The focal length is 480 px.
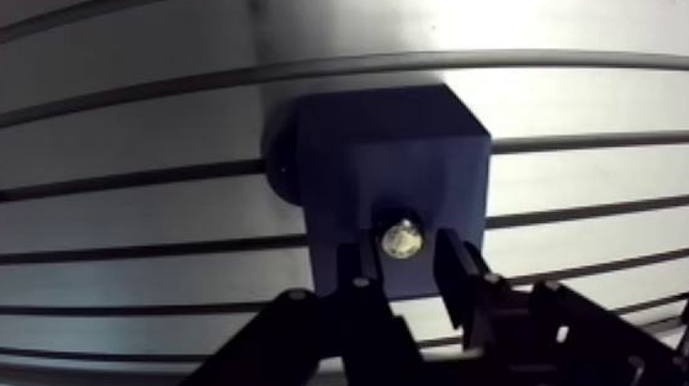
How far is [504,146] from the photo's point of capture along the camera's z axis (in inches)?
10.12

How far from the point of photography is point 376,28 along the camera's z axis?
0.714ft

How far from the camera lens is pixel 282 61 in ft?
0.731

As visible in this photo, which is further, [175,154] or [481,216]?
[175,154]

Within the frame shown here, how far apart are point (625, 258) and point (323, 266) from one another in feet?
0.782

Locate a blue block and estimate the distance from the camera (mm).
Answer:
(396, 151), 171 mm

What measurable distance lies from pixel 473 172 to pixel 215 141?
13.6cm

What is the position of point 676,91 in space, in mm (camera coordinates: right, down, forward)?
(208, -64, 237)

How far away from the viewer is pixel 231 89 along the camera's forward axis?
229 millimetres

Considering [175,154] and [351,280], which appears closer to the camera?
[351,280]

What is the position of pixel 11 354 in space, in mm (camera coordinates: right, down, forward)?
(-293, 143, 324)

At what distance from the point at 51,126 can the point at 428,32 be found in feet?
0.694

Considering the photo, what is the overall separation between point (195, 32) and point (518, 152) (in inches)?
7.28

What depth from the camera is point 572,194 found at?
0.269 m

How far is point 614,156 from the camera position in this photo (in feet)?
0.845

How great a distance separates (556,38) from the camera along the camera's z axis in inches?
8.73

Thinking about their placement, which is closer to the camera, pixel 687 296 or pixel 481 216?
pixel 481 216

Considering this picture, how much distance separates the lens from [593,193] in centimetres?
26.9
